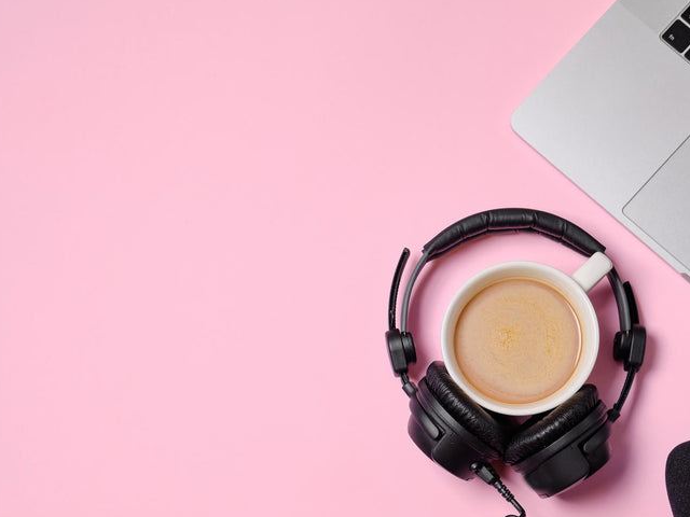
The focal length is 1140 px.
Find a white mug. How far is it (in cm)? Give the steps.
Pixel: (575, 301)
Edges: (457, 385), (610, 265)
Size in pixels = sqrt((610 - 457)**2 + (385 - 265)**2) = 194 px
True size ~ 11.5 cm
Depth = focal length * true size / size in pixels = 1140 * 11.5 / 194 = 67.6 cm
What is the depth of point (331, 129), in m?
0.781
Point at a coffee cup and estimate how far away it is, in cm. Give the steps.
Pixel: (524, 334)
Edges: (459, 387), (610, 265)
Size in pixels = sqrt((610 - 459)**2 + (387 - 265)**2) = 194 px
True size ~ 11.7 cm
Depth = focal length * true size / size in pixels = 1140 * 11.7 / 194 = 68.8 cm
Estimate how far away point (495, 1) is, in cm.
77.3
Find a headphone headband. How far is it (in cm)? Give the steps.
Pixel: (512, 223)
Edges: (397, 269), (635, 303)
Size in pixels = sqrt((635 - 397)**2 + (303 - 269)**2) = 240 px
True size ~ 14.9 cm
Depth = focal length * true size / size in pixels = 1140 * 14.9 / 240 = 70.8 cm
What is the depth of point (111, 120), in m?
0.800
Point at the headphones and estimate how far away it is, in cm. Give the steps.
Pixel: (481, 429)
Edges: (485, 212), (536, 492)
Size in pixels = sqrt((536 - 485)**2 + (492 - 212)**2) = 285 px
True size ~ 16.8 cm
Depth = focal length * true size / size in pixels = 1140 * 16.8 / 285 = 67.2 cm
